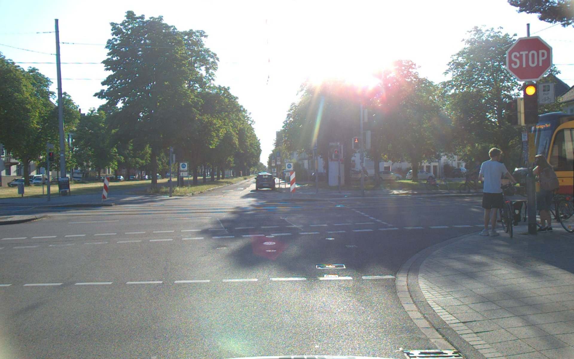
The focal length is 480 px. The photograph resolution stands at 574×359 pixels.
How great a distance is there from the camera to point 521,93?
38449mm

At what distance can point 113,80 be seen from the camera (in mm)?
37241

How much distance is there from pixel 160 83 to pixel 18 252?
2777 centimetres

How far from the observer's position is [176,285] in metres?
6.76

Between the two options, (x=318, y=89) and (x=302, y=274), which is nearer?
(x=302, y=274)

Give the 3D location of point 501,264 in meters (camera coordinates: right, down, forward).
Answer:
(3.23, 1.29, 7.45)

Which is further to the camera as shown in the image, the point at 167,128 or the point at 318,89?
the point at 318,89

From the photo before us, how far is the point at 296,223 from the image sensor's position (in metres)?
13.7

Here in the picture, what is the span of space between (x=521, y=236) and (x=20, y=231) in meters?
12.7

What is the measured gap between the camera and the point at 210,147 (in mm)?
55103

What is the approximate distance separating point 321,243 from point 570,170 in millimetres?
13028

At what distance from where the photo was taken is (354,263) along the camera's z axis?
324 inches

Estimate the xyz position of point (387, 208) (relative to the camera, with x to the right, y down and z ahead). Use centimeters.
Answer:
(355, 111, 1788)

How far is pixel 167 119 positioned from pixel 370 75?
15.7 metres

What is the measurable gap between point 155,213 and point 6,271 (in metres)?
9.77

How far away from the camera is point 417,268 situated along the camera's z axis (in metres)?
7.86

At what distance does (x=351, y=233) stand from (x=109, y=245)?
5532mm

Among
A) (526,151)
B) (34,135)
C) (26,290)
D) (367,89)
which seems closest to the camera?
(26,290)

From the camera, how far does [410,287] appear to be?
646cm

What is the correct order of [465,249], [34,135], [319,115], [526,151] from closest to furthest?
1. [465,249]
2. [526,151]
3. [319,115]
4. [34,135]

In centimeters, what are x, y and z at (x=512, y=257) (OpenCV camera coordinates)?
(362, 127, 791)

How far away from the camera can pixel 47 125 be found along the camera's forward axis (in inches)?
2648

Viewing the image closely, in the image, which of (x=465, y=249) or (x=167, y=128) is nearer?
(x=465, y=249)
